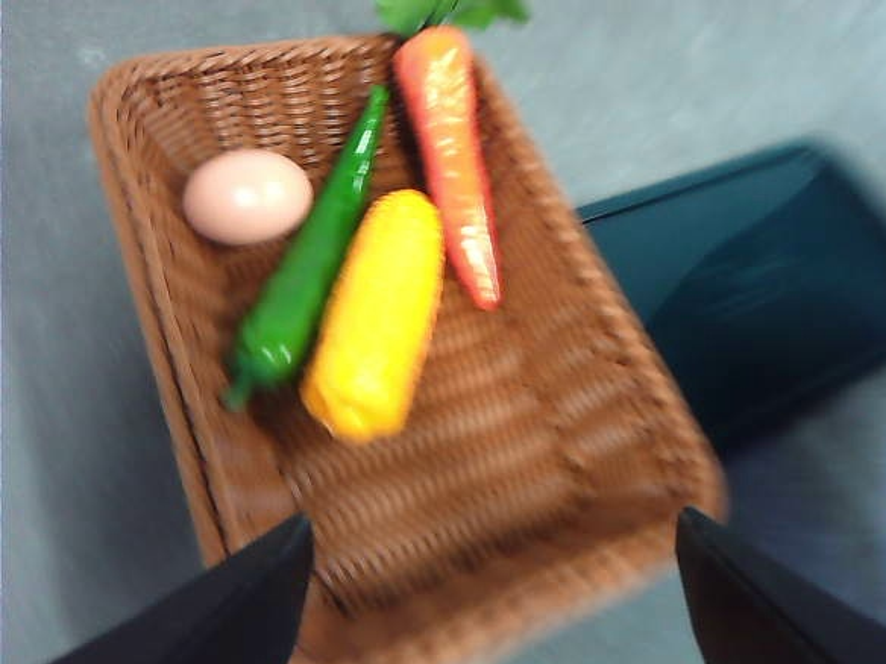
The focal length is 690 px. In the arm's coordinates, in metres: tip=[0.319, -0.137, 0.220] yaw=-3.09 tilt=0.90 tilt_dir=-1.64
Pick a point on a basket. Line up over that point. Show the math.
Basket: at (501, 457)
Going straight down, the gripper lands at: (440, 646)
Error right in the picture: about 0.030 m
Error up in the picture: about 0.094 m
Picture right, in the arm's axes = (cos(yaw), sin(yaw)) = (cos(-3.09), sin(-3.09)) = (-0.999, -0.052)
Picture up, in the arm's axes = (-sin(yaw), cos(yaw)) = (0.052, -0.999)
Move = error right * picture right + error up * picture up = 0.030 * (-0.999, -0.052) + 0.094 * (0.052, -0.999) = (-0.025, -0.095) m
Goal = tip + move = (0.319, -0.137) + (-0.025, -0.095) = (0.294, -0.232) m
Distance to move = sqrt((-0.025)^2 + (-0.095)^2) = 0.098 m
Lined up already (within 0.02 m)? 0.098 >= 0.02, so no
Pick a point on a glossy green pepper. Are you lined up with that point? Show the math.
Glossy green pepper: at (305, 273)
Going straight down, the gripper lands at: (440, 646)
Error right in the picture: about -0.068 m
Error up in the picture: about 0.163 m
Picture right, in the arm's axes = (cos(yaw), sin(yaw)) = (cos(-3.09), sin(-3.09)) = (-0.999, -0.052)
Picture up, in the arm's axes = (-sin(yaw), cos(yaw)) = (0.052, -0.999)
Move = error right * picture right + error up * picture up = -0.068 * (-0.999, -0.052) + 0.163 * (0.052, -0.999) = (0.076, -0.159) m
Goal = tip + move = (0.319, -0.137) + (0.076, -0.159) = (0.395, -0.296) m
Distance to move = sqrt(0.076^2 + (-0.159)^2) = 0.176 m
Lined up (within 0.02 m)? 0.176 >= 0.02, so no
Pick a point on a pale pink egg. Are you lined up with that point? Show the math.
Pale pink egg: at (246, 196)
Going straight down, the gripper lands at: (440, 646)
Error right in the picture: about -0.099 m
Error up in the picture: about 0.197 m
Picture right, in the arm's axes = (cos(yaw), sin(yaw)) = (cos(-3.09), sin(-3.09)) = (-0.999, -0.052)
Picture up, in the arm's axes = (-sin(yaw), cos(yaw)) = (0.052, -0.999)
Move = error right * picture right + error up * picture up = -0.099 * (-0.999, -0.052) + 0.197 * (0.052, -0.999) = (0.109, -0.192) m
Goal = tip + move = (0.319, -0.137) + (0.109, -0.192) = (0.428, -0.329) m
Distance to move = sqrt(0.109^2 + (-0.192)^2) = 0.221 m
Lined up (within 0.02 m)? 0.221 >= 0.02, so no
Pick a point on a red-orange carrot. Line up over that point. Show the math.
Red-orange carrot: at (457, 152)
Going straight down, the gripper lands at: (440, 646)
Error right in the picture: about -0.001 m
Error up in the picture: about 0.234 m
Picture right, in the arm's axes = (cos(yaw), sin(yaw)) = (cos(-3.09), sin(-3.09)) = (-0.999, -0.052)
Picture up, in the arm's axes = (-sin(yaw), cos(yaw)) = (0.052, -0.999)
Move = error right * picture right + error up * picture up = -0.001 * (-0.999, -0.052) + 0.234 * (0.052, -0.999) = (0.013, -0.234) m
Goal = tip + move = (0.319, -0.137) + (0.013, -0.234) = (0.332, -0.371) m
Distance to move = sqrt(0.013^2 + (-0.234)^2) = 0.234 m
Lined up already (within 0.02 m)? 0.234 >= 0.02, so no
